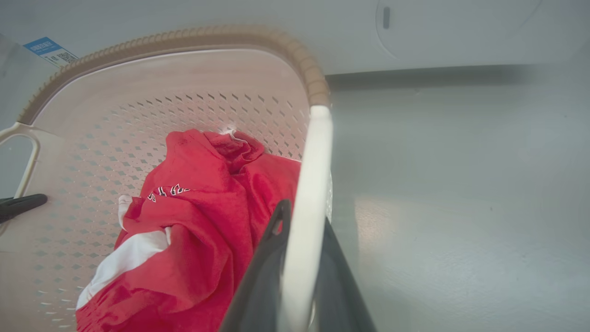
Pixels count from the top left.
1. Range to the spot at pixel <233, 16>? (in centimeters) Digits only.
21.8
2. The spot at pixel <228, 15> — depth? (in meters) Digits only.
0.218
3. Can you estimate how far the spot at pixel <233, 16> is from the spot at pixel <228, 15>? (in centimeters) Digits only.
0.4
